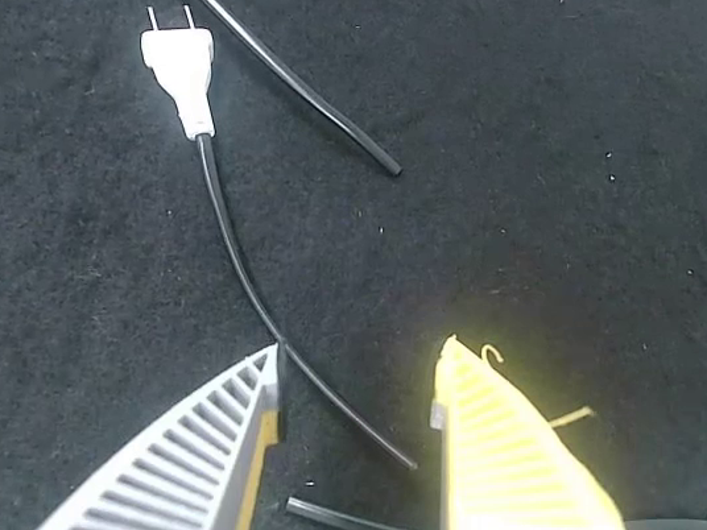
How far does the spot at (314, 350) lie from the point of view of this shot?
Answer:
182 millimeters
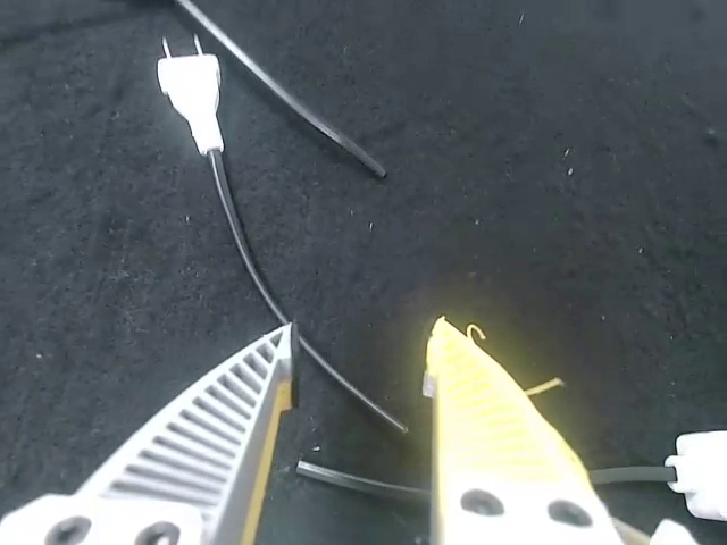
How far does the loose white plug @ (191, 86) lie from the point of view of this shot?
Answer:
202 millimeters
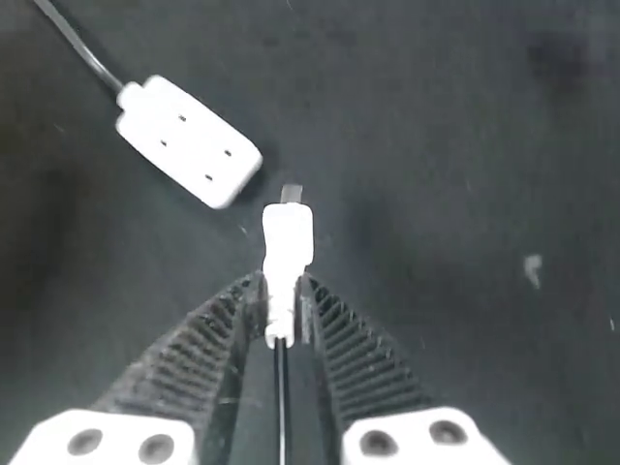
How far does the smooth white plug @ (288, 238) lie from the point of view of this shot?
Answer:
121 millimeters
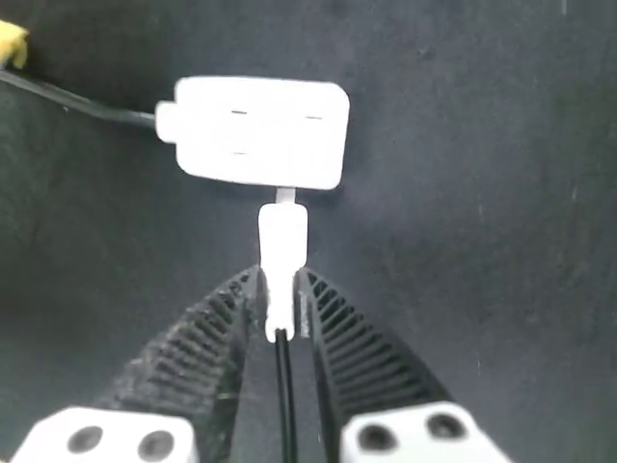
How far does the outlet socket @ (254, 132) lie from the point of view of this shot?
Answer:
125 millimeters
